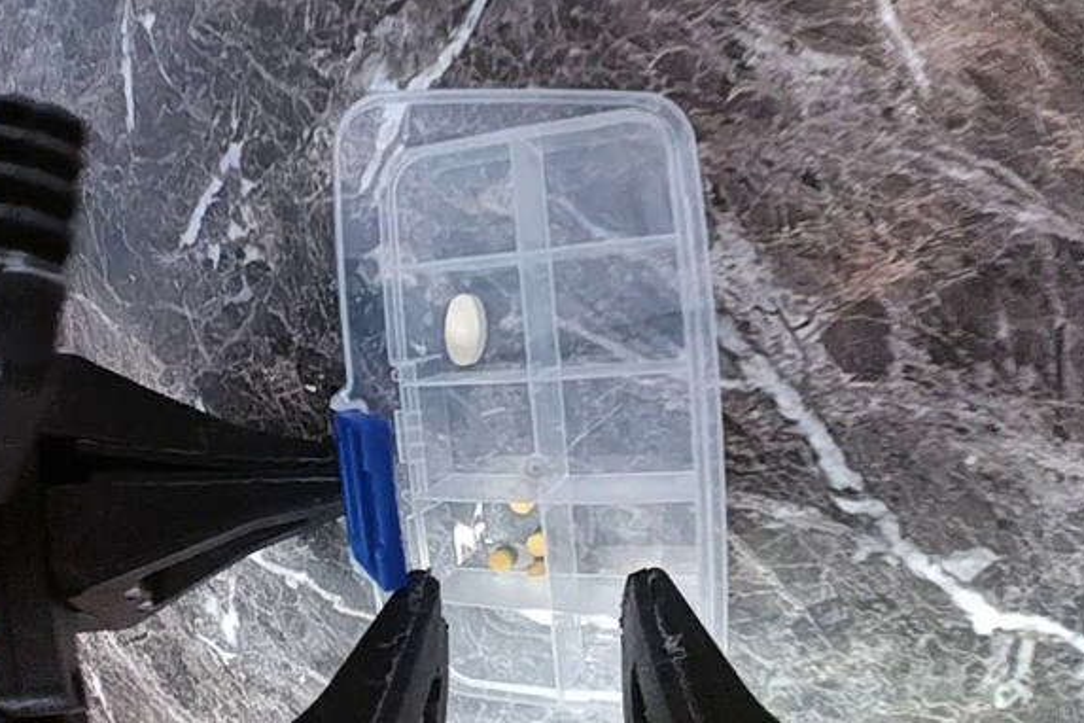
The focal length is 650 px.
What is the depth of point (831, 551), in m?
0.12
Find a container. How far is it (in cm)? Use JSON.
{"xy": [543, 203], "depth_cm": 14.7}
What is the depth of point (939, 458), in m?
0.12
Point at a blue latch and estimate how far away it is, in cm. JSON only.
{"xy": [371, 487], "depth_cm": 11.0}
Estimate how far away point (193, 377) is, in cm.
18.1
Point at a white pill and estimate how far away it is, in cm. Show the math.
Position in the image: (468, 315)
Endpoints: (466, 294), (466, 366)
Apparent size = 366 − 294 = 72 px
Actual size ≈ 1.7 cm
Distance from the camera = focal length × actual size ÷ apparent size = 650 × 1.7 ÷ 72 = 15.3 cm
